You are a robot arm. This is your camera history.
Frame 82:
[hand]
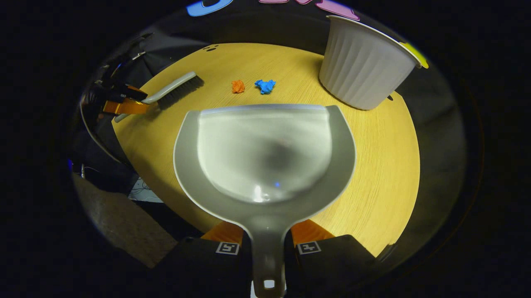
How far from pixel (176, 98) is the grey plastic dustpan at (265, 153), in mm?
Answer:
313
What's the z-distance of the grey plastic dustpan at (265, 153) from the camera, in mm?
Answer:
167
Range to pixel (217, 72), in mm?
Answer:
325
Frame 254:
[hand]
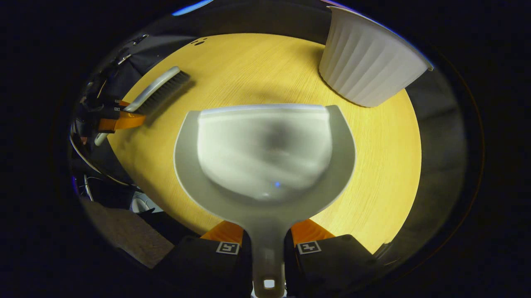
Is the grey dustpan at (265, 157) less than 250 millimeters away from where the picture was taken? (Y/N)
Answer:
Y
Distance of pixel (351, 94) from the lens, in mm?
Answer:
187
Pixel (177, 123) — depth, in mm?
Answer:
204
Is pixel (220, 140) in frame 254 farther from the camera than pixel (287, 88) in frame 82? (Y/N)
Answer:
N
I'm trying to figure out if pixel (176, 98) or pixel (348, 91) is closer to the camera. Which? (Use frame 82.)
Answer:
pixel (348, 91)
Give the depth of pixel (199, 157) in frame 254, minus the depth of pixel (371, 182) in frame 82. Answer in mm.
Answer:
-28
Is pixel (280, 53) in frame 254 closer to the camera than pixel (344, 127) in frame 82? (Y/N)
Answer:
N
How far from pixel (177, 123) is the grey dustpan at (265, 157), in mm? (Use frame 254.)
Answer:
184
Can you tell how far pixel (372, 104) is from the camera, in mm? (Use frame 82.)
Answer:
224
